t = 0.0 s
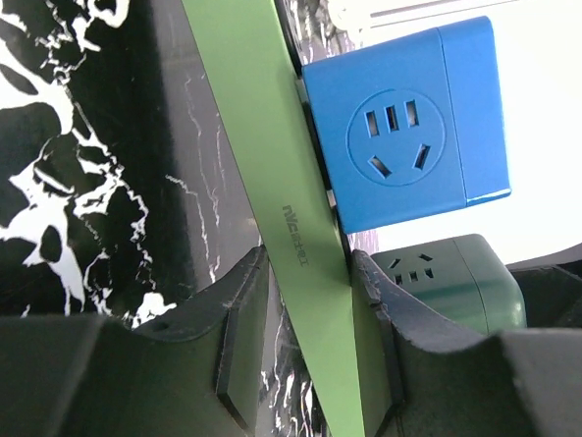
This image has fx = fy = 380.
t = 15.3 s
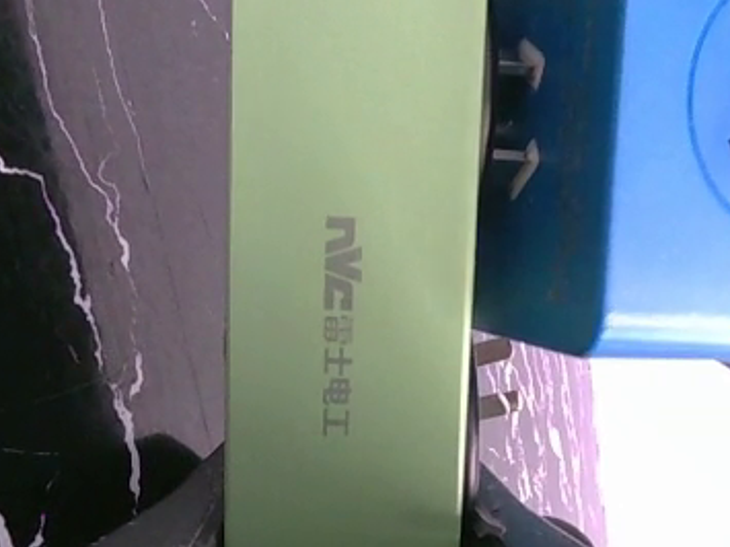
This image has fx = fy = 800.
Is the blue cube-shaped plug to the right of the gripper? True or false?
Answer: true
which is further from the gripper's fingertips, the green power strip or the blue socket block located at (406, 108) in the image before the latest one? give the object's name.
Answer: green power strip
